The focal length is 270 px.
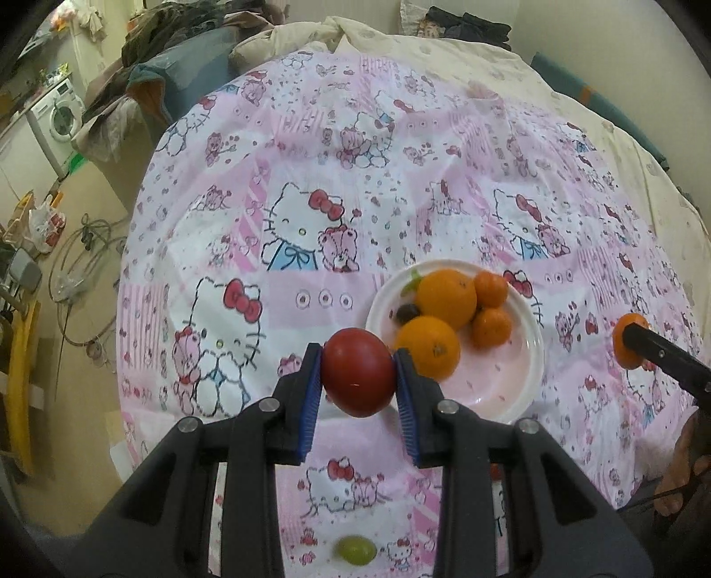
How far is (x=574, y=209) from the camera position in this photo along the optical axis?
1.163ft

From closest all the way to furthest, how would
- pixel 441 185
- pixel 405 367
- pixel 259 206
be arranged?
1. pixel 405 367
2. pixel 259 206
3. pixel 441 185

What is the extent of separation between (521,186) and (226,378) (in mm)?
510

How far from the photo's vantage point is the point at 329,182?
13.93 inches

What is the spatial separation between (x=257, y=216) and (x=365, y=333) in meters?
0.243

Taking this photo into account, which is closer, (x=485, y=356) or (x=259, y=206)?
(x=485, y=356)

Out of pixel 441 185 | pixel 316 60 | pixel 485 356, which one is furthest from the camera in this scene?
pixel 316 60

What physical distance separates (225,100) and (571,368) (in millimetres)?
633

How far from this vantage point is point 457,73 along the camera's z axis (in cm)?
70.8

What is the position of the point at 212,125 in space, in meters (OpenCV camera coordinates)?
(-0.216, -0.237, 0.314)

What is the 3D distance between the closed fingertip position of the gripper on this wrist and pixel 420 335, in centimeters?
10.9

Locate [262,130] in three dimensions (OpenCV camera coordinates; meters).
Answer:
(-0.152, -0.247, 0.371)

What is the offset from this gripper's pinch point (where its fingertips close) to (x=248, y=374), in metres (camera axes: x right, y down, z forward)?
(-0.099, 0.047, 0.096)

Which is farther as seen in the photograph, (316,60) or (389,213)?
(316,60)

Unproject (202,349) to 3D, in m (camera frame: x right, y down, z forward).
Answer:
(-0.145, 0.061, 0.223)

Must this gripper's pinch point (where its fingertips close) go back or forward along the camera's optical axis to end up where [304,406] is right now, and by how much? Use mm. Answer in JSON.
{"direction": "back", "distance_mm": 51}

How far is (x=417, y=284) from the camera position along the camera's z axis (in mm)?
292

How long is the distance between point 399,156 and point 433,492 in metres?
0.445

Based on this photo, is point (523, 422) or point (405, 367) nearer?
point (523, 422)

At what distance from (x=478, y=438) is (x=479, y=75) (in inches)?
45.03

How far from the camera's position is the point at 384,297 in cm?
27.6

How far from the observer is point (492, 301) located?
269 millimetres

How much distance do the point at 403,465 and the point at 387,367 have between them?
0.553ft

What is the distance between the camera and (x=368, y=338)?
0.114 meters

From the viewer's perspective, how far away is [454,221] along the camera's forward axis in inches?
13.89

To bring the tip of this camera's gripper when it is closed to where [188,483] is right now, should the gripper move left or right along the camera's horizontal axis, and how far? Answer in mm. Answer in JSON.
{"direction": "left", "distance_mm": 41}

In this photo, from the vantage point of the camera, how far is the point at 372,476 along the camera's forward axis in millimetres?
199
